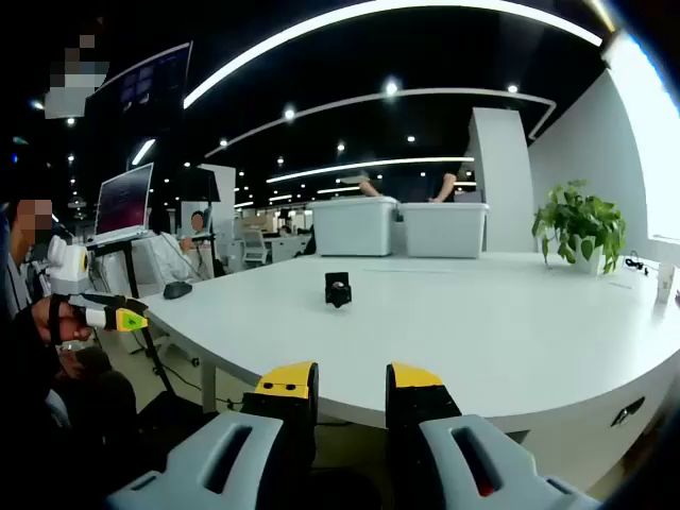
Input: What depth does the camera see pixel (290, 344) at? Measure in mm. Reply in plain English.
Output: From the viewpoint of this photo, pixel (290, 344) is 261 mm away.
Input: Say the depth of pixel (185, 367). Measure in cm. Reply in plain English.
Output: Along the camera's viewing axis, pixel (185, 367) is 116.4 cm out.
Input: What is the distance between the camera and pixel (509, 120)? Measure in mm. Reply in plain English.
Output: The distance between the lens and pixel (509, 120) is 2158 mm.
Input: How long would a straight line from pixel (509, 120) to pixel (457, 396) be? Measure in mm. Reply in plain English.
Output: A straight line from pixel (509, 120) to pixel (457, 396) would be 3625 mm long.
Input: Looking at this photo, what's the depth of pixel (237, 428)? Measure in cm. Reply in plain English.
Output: From the lens, pixel (237, 428) is about 4.8 cm away.
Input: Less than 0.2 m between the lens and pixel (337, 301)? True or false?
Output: False.
